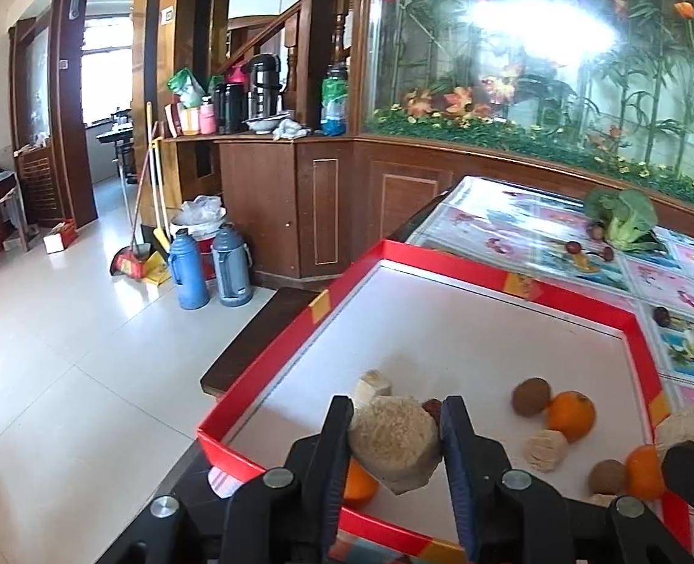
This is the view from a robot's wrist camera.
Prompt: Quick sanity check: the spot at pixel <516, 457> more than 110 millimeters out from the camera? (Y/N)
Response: Y.

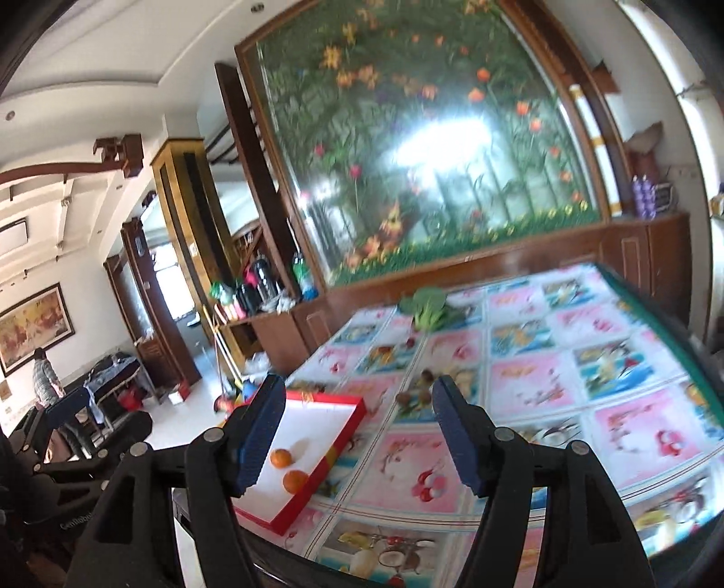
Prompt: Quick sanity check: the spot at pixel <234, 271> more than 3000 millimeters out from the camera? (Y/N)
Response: N.

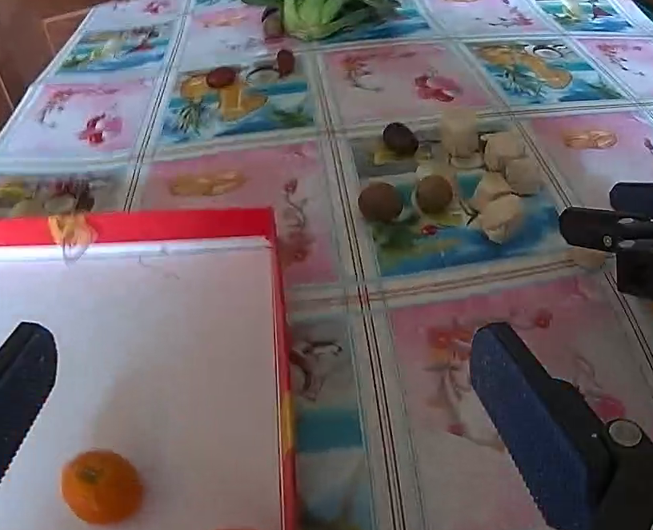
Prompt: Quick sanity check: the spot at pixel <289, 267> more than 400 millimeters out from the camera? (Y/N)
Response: N.

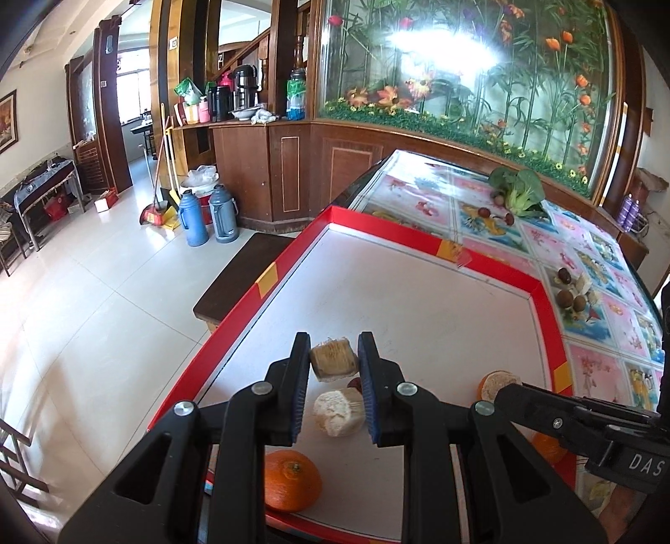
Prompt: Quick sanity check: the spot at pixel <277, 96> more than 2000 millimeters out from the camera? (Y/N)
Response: N.

